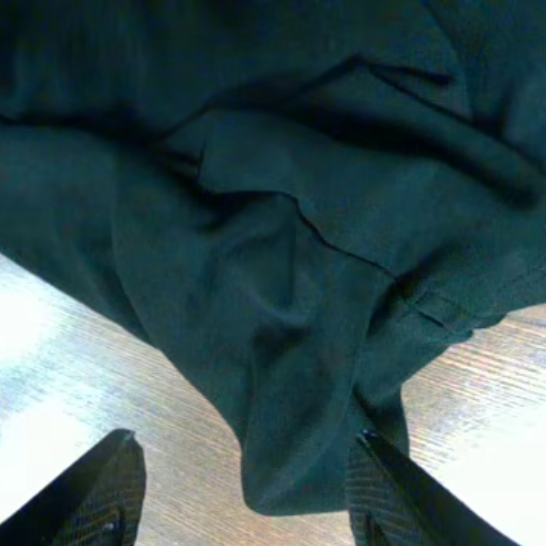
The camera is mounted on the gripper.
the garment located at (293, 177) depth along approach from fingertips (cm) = 13.8
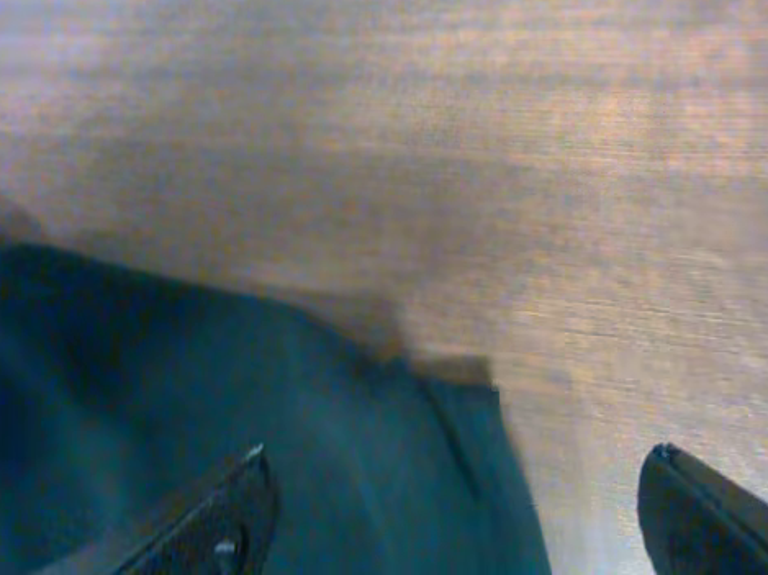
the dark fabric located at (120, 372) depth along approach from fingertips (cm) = 11.9
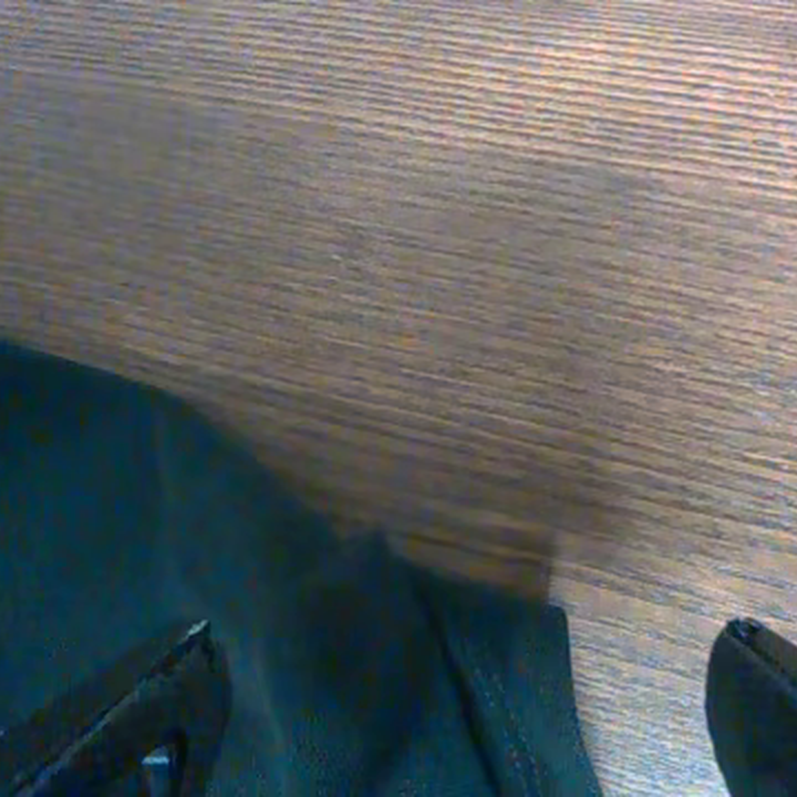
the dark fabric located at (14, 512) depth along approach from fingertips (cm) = 6.3
